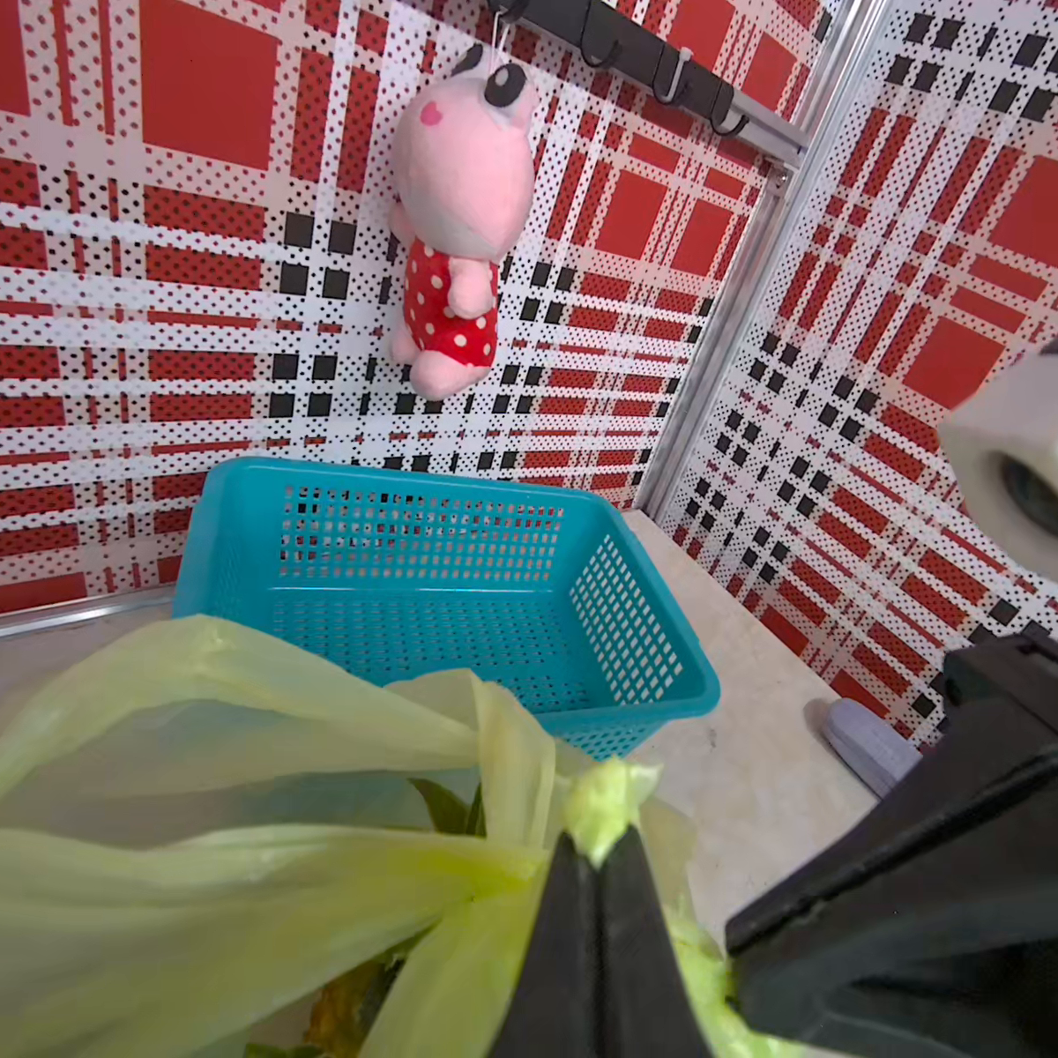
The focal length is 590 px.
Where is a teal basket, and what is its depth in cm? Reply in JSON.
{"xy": [411, 575], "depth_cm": 56.2}
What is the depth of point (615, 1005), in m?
0.063
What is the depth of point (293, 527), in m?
0.497
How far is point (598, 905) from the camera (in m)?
0.076
